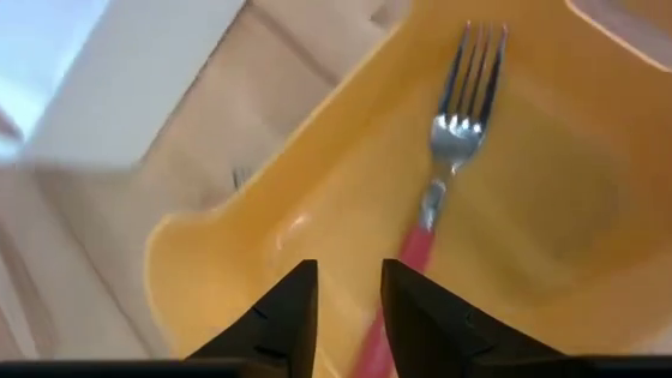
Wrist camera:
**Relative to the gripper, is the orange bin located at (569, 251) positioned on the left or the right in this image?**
right

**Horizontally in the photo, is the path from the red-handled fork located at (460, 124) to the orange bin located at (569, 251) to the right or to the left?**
right

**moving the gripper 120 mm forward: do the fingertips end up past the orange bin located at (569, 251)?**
yep

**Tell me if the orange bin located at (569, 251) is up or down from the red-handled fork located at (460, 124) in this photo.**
down

